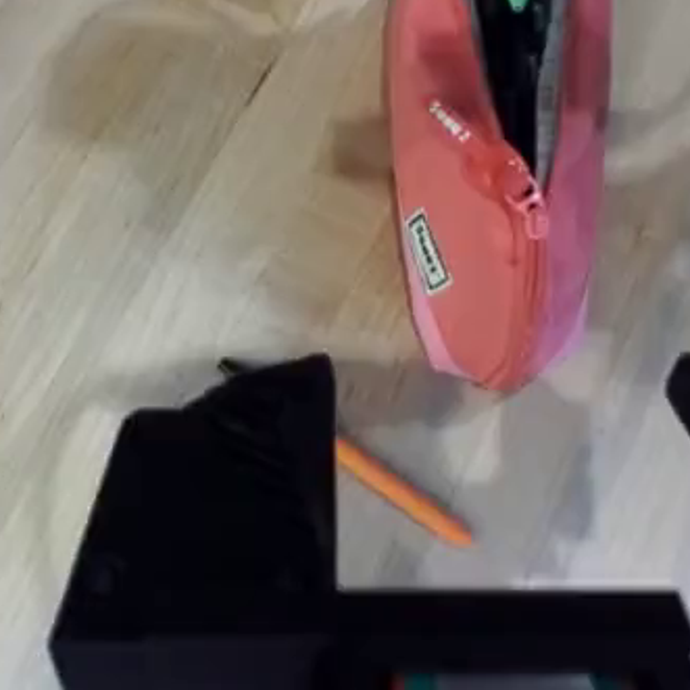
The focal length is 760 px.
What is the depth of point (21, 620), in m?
0.35
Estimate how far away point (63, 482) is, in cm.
35.8
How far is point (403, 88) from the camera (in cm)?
33.9
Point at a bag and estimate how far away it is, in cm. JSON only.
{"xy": [488, 109], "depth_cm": 31.0}
